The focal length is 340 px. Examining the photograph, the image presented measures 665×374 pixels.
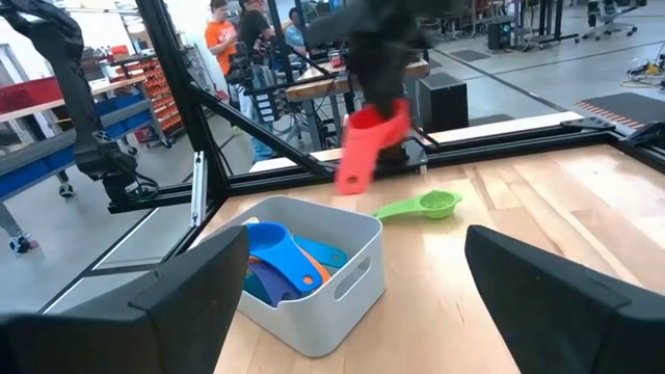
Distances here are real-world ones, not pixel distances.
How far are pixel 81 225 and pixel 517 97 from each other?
4.374 m

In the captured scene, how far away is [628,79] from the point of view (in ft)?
10.752

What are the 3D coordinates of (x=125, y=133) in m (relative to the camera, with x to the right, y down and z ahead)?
(-2.270, -0.573, 3.722)

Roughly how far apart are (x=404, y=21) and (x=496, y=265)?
0.882 feet

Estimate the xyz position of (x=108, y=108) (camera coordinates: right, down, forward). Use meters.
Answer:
(-2.403, -0.831, 3.640)

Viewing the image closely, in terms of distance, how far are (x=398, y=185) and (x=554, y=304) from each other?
535 mm

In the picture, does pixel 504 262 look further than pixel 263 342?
No

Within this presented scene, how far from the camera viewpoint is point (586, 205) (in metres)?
0.440

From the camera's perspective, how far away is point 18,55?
3571 mm

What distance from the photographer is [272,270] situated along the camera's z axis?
34.4 centimetres

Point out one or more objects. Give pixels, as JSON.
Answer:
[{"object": "orange shirt", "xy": [221, 38]}]

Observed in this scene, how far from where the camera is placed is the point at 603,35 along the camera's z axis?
5.129 m

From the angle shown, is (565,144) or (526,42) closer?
(565,144)

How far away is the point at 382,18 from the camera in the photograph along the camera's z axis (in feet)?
0.905

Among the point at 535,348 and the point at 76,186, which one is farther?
the point at 76,186

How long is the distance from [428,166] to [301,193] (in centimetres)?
24.5

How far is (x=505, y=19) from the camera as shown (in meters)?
5.340

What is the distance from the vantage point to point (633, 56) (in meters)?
3.924
